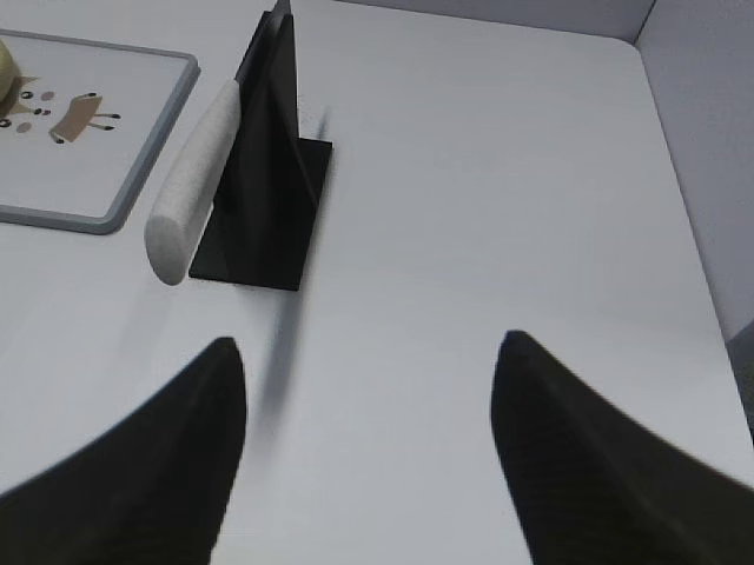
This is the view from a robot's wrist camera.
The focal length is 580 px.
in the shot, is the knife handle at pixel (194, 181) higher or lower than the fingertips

Higher

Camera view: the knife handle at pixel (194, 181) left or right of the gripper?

Left

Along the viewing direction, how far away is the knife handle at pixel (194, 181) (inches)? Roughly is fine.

11 inches

